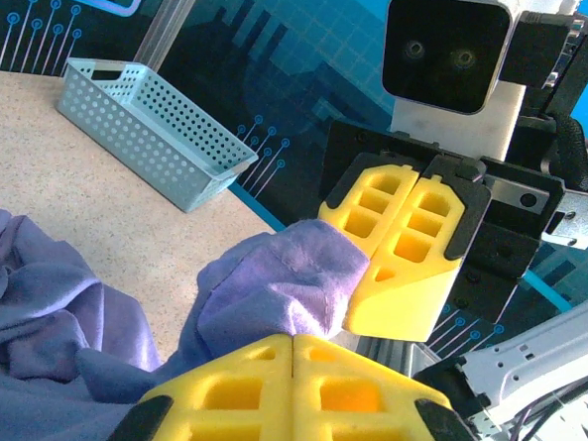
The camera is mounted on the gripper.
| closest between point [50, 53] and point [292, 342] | Point [292, 342] |
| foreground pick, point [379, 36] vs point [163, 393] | Point [163, 393] |
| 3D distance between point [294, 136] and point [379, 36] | 9.1 inches |
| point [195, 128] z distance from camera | 29.7 inches |
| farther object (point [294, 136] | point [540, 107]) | Point [294, 136] |
